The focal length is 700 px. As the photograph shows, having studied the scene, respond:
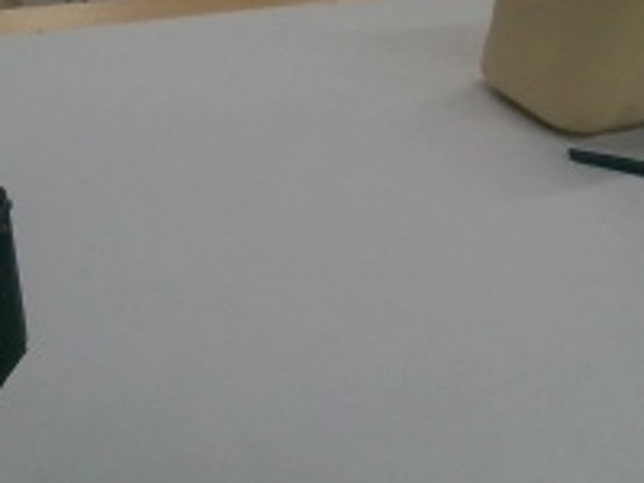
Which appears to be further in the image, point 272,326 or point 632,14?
point 632,14

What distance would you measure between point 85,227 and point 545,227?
185 mm

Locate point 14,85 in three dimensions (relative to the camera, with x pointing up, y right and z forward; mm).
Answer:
(78, -154, 340)

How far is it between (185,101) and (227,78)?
3.7cm

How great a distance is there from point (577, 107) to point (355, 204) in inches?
5.26

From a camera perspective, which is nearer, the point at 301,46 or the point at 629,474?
the point at 629,474

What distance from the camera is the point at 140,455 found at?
190mm

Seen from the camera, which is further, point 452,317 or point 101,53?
point 101,53

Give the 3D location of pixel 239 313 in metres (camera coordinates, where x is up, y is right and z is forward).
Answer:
(-0.024, -0.028, 0.235)

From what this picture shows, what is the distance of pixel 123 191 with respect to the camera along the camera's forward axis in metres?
0.282

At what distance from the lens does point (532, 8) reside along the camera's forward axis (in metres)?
0.344

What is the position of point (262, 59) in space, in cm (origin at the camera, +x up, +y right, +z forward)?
(10.5, -3.5, 39.9)

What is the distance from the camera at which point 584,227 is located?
297mm

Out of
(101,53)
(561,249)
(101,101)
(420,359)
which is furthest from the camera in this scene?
(101,53)

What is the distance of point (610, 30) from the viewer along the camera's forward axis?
320 millimetres

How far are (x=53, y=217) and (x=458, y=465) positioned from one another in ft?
0.559

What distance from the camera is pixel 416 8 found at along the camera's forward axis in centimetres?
50.1

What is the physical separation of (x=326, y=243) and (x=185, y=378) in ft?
0.273

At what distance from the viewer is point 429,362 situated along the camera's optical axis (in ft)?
0.745

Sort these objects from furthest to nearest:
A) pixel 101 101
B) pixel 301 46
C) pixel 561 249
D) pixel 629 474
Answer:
pixel 301 46 > pixel 101 101 > pixel 561 249 > pixel 629 474

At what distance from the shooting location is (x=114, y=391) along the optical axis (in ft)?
0.671

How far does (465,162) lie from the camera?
0.329 m

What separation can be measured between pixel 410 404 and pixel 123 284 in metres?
0.104
